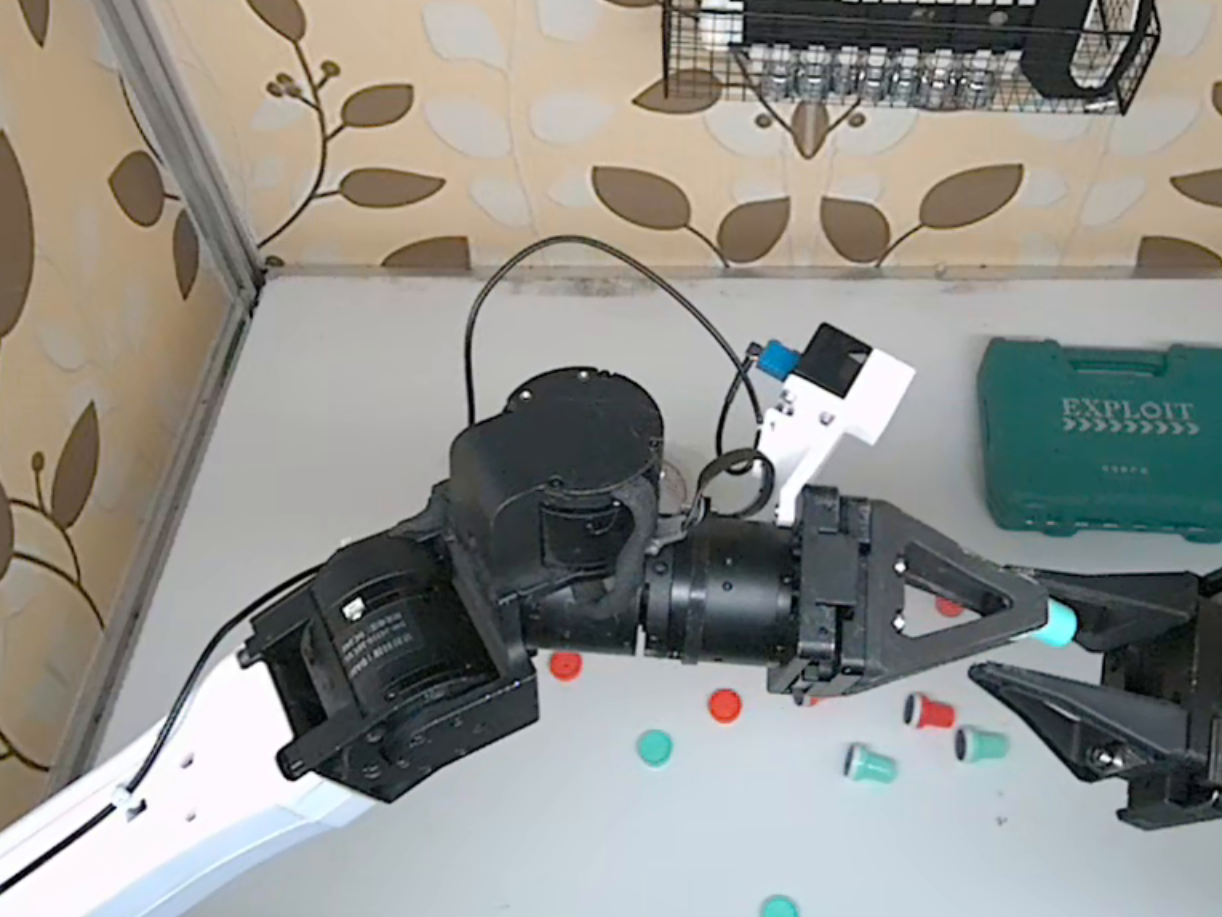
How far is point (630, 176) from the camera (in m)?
1.17
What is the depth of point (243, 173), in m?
1.17
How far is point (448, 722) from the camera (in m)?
0.40
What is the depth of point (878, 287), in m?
1.23
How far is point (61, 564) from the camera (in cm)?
96.0
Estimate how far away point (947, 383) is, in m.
1.12
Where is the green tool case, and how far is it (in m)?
(1178, 440), 1.038 m
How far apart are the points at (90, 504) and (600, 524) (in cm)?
79.0
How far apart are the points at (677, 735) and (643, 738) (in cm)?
2.6
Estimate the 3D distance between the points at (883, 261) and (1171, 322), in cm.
30.0
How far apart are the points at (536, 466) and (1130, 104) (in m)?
0.68
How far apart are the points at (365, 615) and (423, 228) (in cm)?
87.3
